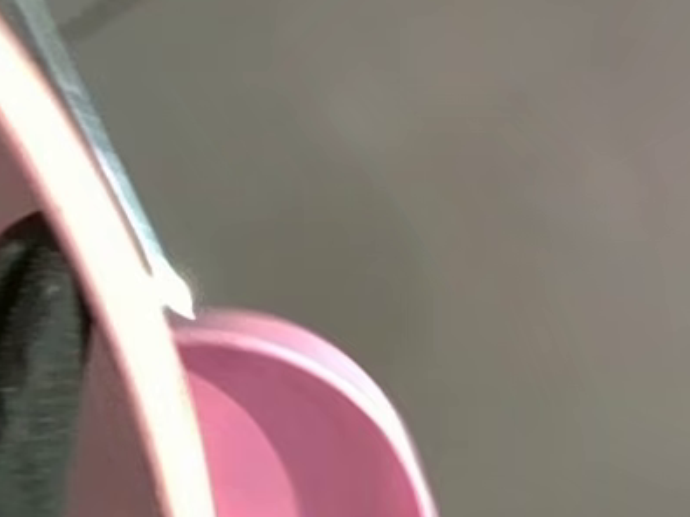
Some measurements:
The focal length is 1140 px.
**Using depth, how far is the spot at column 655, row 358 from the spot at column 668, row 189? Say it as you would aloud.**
two inches

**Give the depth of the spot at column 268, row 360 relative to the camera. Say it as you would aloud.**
eleven inches

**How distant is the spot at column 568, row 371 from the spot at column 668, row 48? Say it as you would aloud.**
five inches

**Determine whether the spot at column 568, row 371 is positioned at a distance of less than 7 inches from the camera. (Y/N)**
N

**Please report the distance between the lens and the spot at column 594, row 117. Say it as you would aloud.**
fourteen inches

